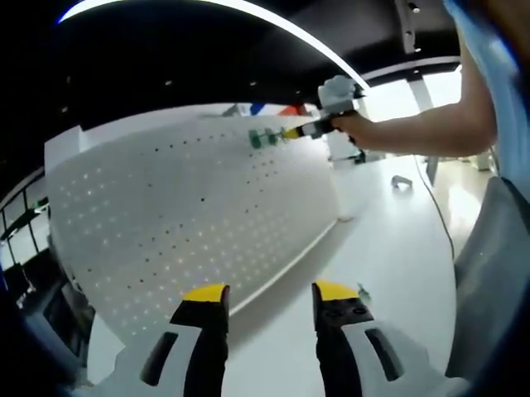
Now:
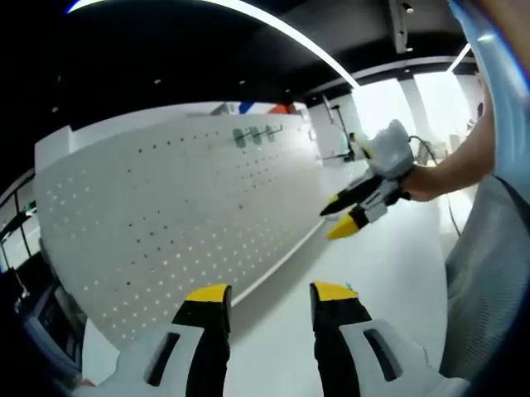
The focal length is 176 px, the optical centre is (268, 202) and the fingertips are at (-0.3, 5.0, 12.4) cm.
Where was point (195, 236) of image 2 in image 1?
[210, 235]
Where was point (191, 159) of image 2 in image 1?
[206, 159]
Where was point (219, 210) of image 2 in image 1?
[232, 210]
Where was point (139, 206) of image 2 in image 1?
[154, 205]
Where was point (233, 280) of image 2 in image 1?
[247, 279]
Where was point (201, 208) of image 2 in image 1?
[215, 207]
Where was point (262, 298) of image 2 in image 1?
[274, 297]
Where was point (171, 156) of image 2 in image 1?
[184, 157]
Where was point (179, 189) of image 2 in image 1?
[193, 189]
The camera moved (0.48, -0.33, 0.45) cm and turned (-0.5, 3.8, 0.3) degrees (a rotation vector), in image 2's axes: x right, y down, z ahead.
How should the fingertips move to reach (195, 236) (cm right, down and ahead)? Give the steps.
In image 1: (210, 235)
Lens distortion: small
Corrected for the turn = (210, 235) rotated by (0.5, -3.8, -0.3) degrees = (197, 235)
Disparity in x = 197 − 195 = 2 px, too small to triangulate
Depth by eye ≈ 28.0 cm
Right of the camera ≈ -12.4 cm
Down from the camera ≈ 5.9 cm
Offset = (right, down, depth) − fingertips = (-12.4, 5.9, 28.0) − (-0.3, 5.0, 12.4) = (-12.1, 0.9, 15.6) cm
Between the fingers? no
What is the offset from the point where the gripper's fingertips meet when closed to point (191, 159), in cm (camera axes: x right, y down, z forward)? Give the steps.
In image 1: (206, 159)
Lens distortion: small
Corrected for the turn = (206, 159) rotated by (0.5, -3.8, -0.3) degrees = (192, 157)
Disparity in y = 157 − 159 = -2 px, too small to triangulate
Depth by eye ≈ 28.0 cm
Right of the camera ≈ -13.3 cm
Down from the camera ≈ -7.6 cm
Offset = (right, down, depth) − fingertips = (-13.3, -7.6, 28.0) − (-0.3, 5.0, 12.4) = (-13.0, -12.6, 15.6) cm
Between the fingers? no
